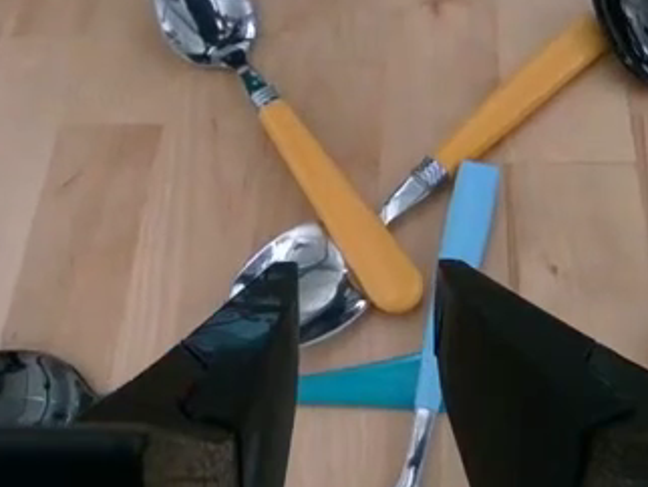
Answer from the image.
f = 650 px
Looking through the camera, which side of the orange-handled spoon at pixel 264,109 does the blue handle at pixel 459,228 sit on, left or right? right
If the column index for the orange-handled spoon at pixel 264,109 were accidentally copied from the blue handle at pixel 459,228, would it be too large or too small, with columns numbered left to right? too large
